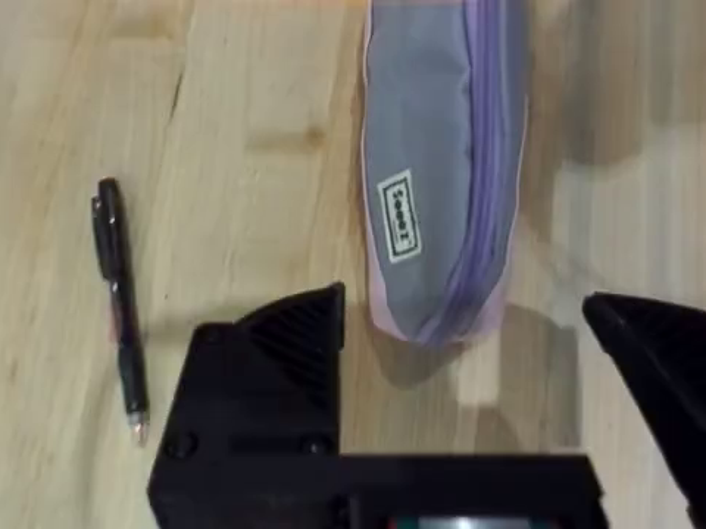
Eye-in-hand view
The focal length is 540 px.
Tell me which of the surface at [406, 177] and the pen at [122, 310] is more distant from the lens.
pen at [122, 310]
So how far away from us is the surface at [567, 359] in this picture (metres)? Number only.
0.299
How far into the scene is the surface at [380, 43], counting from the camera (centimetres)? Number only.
27.1
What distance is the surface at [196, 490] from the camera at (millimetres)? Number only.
89
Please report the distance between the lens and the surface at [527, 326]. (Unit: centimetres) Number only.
30.1
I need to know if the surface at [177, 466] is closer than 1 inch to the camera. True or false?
false
